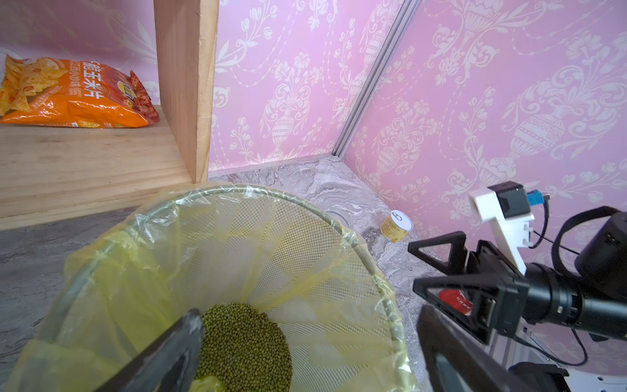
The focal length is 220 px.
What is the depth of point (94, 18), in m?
0.327
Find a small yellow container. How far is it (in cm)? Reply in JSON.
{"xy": [397, 226], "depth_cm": 65.1}
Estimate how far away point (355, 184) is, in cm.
83.5
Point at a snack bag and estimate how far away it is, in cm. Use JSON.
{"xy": [53, 93], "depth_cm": 24.8}
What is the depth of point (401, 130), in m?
0.773
